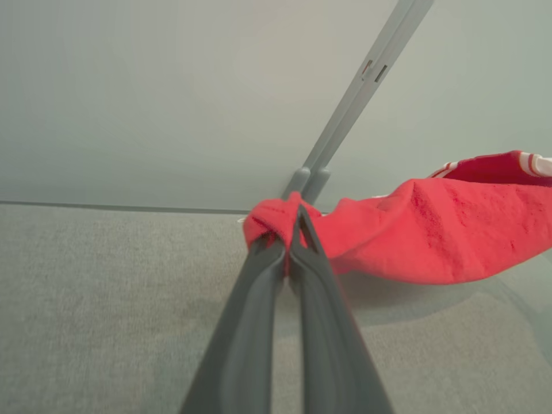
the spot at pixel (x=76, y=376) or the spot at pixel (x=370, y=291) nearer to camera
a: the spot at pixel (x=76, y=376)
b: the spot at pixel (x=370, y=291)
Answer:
a: the spot at pixel (x=76, y=376)
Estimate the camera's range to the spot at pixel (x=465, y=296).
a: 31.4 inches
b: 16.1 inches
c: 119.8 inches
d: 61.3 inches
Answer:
b: 16.1 inches
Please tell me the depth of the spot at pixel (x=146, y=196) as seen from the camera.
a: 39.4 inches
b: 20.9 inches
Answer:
b: 20.9 inches
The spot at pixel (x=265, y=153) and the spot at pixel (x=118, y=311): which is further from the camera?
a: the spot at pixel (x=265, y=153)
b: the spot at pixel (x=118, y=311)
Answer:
a: the spot at pixel (x=265, y=153)
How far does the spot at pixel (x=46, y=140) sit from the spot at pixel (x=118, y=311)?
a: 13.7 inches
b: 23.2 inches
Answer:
a: 13.7 inches
